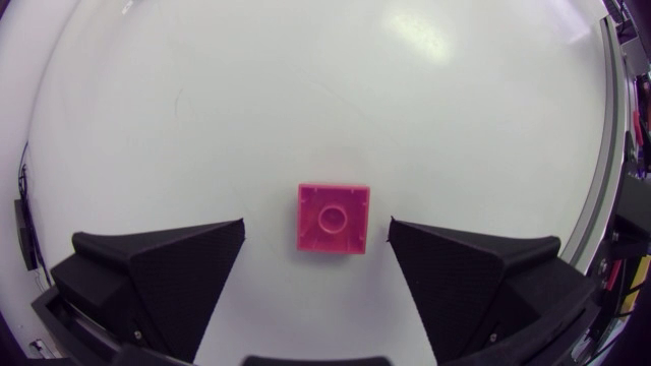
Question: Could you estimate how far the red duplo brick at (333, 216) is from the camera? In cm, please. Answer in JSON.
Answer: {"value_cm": 11.1}

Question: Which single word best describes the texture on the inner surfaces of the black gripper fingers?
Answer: Ridged

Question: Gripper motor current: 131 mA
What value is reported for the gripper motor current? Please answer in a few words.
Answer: 131 mA

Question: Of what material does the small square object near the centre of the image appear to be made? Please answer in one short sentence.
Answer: The small square object appears to be made of plastic.

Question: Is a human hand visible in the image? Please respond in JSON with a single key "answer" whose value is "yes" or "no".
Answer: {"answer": "no"}

